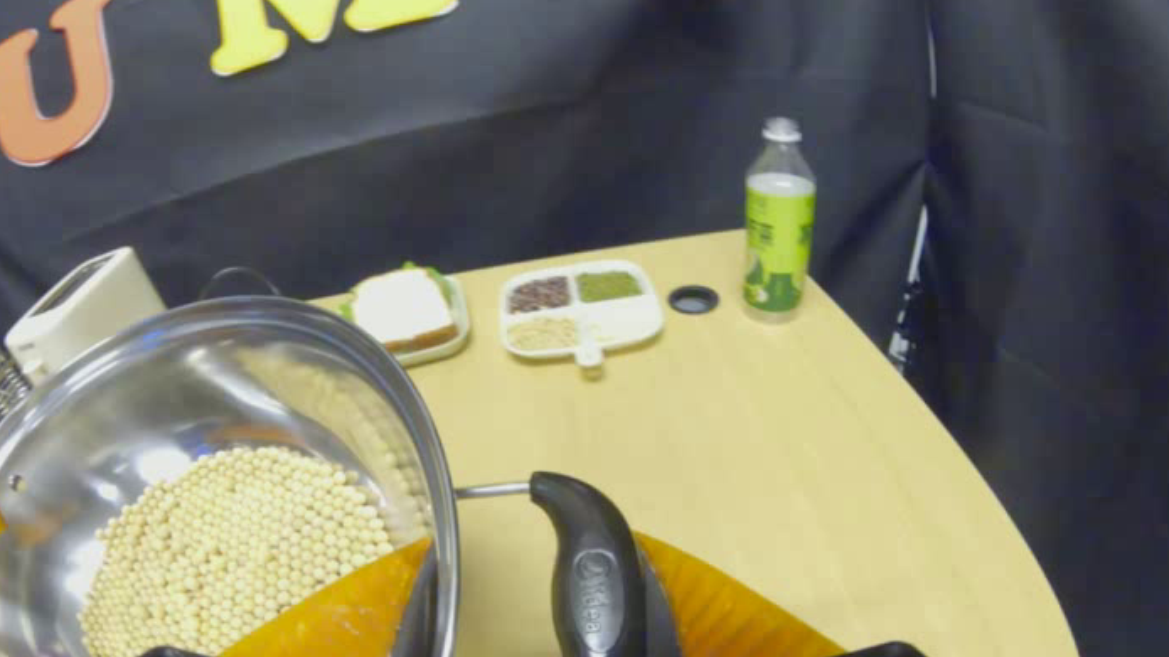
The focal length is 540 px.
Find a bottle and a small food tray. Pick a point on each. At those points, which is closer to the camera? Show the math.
Bottle: at (779, 181), depth ≈ 41.7 cm
Small food tray: at (555, 324), depth ≈ 54.8 cm
Depths: 41.7 < 54.8
Answer: bottle
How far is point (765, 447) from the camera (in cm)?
37.3
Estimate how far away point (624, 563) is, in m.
0.109
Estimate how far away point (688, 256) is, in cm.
64.0
